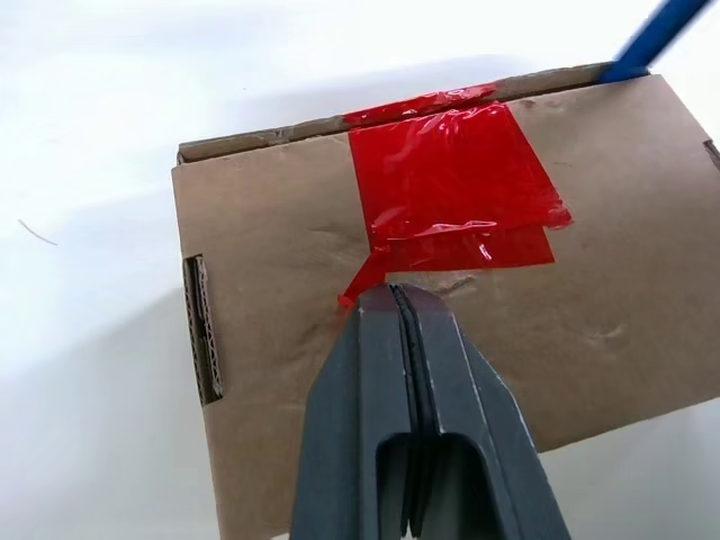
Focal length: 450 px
Operator: Next: the surface at (592,279) or the surface at (609,99), which is closer to the camera? Reply in plain English.
Robot: Looking at the surface at (592,279) and the surface at (609,99), what sits nearer the lens is the surface at (592,279).
Operator: I'm wondering how far the surface at (609,99) is from the surface at (266,243). Roughly is fine. Reply in plain English.
Robot: The vector from the surface at (266,243) to the surface at (609,99) has a length of 5 inches.
Operator: What's the distance from my viewpoint to the surface at (210,380)? Roughly is fine. Reply in plain English.
Robot: From the lens, the surface at (210,380) is about 4 inches away.
Operator: Check whether the distance from the camera to the surface at (358,185) exceeds 10 inches. Yes or no?
Robot: No.
Operator: In this image, is the surface at (284,380) over 9 inches away from the camera? Yes or no?
Robot: No.
